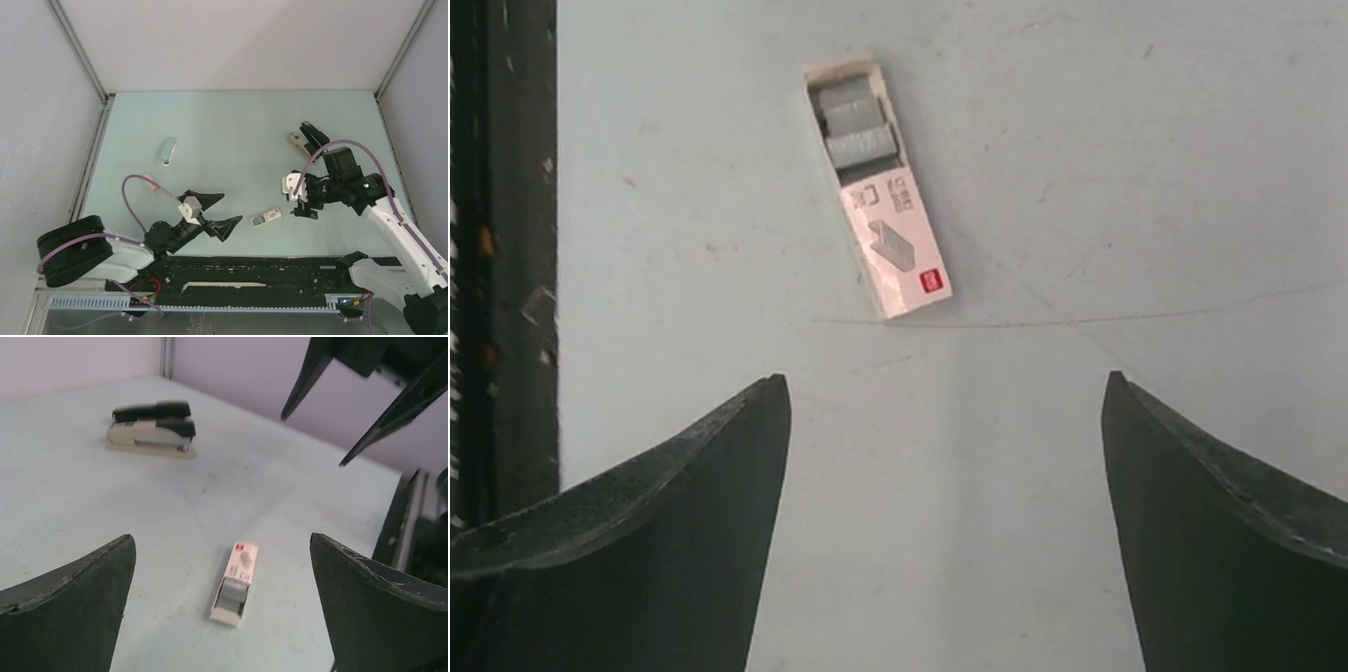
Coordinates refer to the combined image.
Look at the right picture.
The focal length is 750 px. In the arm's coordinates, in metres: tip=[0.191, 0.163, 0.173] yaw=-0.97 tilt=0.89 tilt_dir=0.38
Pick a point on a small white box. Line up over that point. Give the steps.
Small white box: at (901, 251)
Spot straight below the gripper: (844, 340)
Gap right in the picture ≈ 0.020 m
Gap up in the picture ≈ 0.036 m
Picture right, in the arm's axes = (cos(yaw), sin(yaw)) = (cos(-0.97), sin(-0.97)) = (0.565, -0.825)
Picture up, in the arm's axes = (-sin(yaw), cos(yaw)) = (0.825, 0.565)
Move = gap right * picture right + gap up * picture up = 0.020 * (0.565, -0.825) + 0.036 * (0.825, 0.565) = (0.041, 0.004) m
Target = tip + move = (0.191, 0.163) + (0.041, 0.004) = (0.232, 0.167) m
Length of the move = sqrt(0.041^2 + 0.004^2) = 0.041 m
Lined up before moving (within 0.02 m)? 0.041 >= 0.02, so no
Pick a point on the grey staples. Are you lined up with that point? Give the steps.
Grey staples: at (850, 126)
Spot straight below the gripper: (844, 340)
Gap right in the picture ≈ 0.001 m
Gap up in the picture ≈ 0.085 m
Picture right, in the arm's axes = (cos(yaw), sin(yaw)) = (cos(-0.97), sin(-0.97)) = (0.565, -0.825)
Picture up, in the arm's axes = (-sin(yaw), cos(yaw)) = (0.825, 0.565)
Move = gap right * picture right + gap up * picture up = 0.001 * (0.565, -0.825) + 0.085 * (0.825, 0.565) = (0.071, 0.047) m
Target = tip + move = (0.191, 0.163) + (0.071, 0.047) = (0.262, 0.210) m
Length of the move = sqrt(0.071^2 + 0.047^2) = 0.085 m
Lined up (within 0.02 m)? 0.085 >= 0.02, so no
